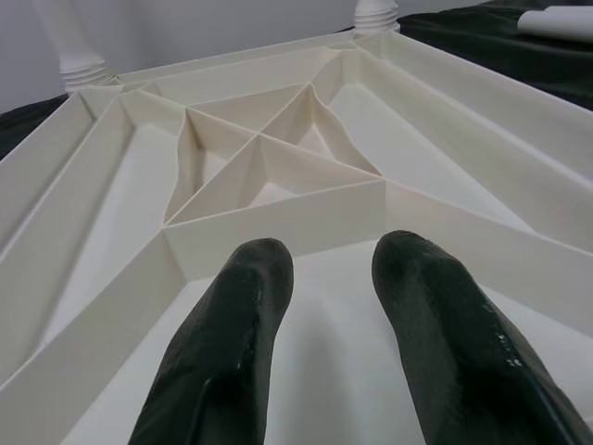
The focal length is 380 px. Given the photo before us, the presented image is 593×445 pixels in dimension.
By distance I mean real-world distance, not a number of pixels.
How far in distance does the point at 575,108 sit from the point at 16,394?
0.932ft

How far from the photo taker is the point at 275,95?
31.1 cm

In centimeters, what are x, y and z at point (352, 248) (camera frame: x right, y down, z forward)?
(2.6, 1.3, 18.9)

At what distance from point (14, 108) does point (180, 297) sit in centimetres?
50.6

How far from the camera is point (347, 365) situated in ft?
0.419

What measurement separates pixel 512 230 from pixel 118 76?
41.9 centimetres

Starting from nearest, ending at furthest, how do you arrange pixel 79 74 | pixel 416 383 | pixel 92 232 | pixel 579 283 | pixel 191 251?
pixel 416 383 → pixel 579 283 → pixel 191 251 → pixel 92 232 → pixel 79 74

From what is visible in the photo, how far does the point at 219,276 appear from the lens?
0.075 m

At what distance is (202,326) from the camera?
6.3cm

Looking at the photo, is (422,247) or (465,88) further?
(465,88)

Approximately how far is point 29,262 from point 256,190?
125 millimetres

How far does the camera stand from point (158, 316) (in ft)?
0.558

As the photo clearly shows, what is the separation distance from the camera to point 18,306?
0.155 m

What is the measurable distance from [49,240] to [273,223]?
119 mm

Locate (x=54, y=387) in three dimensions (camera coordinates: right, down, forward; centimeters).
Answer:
(-8.4, 5.7, 12.8)

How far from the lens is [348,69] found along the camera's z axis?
383mm

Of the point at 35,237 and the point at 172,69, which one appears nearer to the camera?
the point at 35,237

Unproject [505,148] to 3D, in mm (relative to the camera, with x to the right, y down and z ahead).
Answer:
(112, -40, 204)

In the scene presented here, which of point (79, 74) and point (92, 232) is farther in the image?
point (79, 74)

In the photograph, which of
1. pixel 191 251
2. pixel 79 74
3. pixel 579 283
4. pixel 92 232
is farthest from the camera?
pixel 79 74

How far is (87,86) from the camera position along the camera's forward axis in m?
0.393

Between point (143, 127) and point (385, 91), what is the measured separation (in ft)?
0.754

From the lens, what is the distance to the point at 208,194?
0.199m
